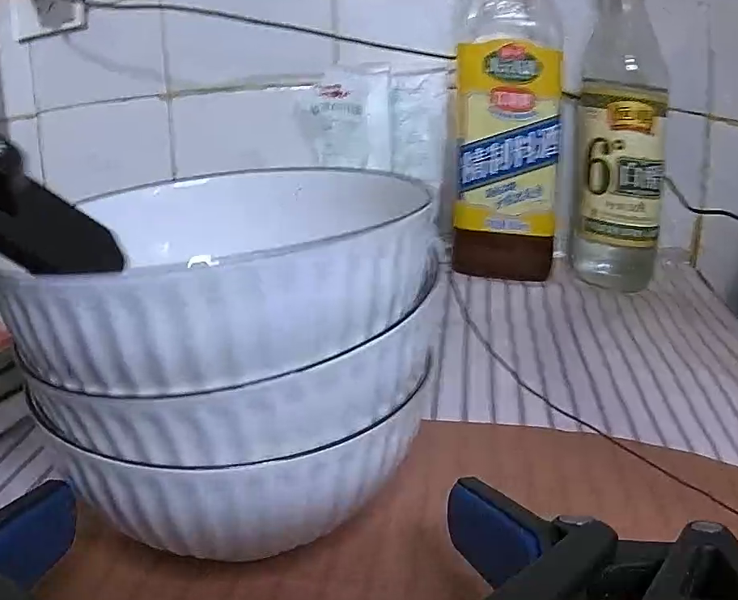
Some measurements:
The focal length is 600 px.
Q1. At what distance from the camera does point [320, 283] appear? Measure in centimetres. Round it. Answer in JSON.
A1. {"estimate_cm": 11}

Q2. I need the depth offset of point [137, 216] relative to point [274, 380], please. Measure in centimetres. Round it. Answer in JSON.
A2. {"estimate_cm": 7}

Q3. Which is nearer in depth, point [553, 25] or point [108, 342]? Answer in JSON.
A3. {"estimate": "point [108, 342]"}

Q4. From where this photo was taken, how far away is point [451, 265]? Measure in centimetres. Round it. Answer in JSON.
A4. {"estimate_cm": 42}

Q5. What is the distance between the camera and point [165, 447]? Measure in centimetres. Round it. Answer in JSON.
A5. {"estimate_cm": 11}

